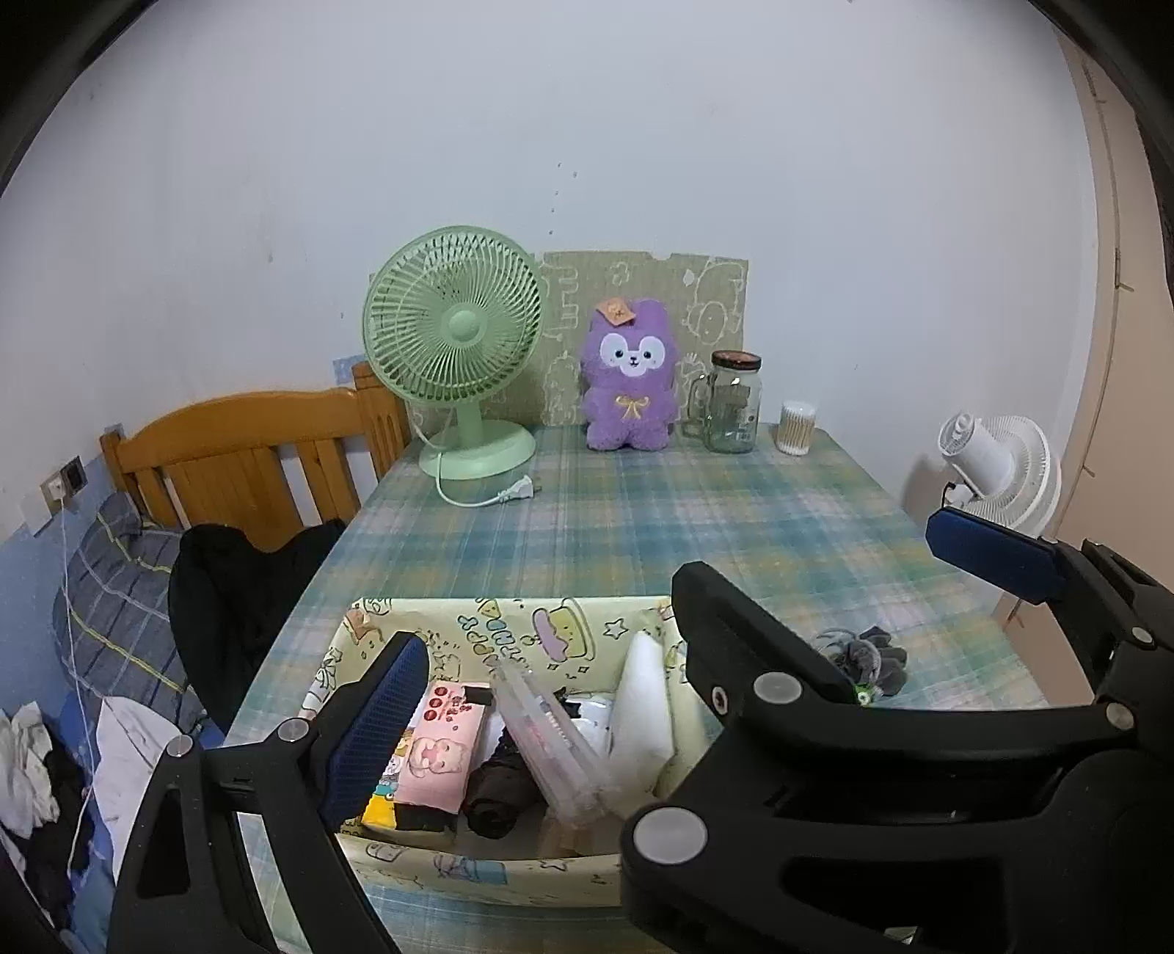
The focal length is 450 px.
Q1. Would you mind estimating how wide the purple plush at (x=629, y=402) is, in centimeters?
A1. approximately 12.7 centimeters

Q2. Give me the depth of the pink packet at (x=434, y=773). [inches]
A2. approximately 8.2 inches

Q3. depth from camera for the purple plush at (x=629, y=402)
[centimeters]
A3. approximately 61.0 centimeters

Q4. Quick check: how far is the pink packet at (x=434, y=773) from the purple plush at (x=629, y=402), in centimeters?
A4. approximately 51.7 centimeters

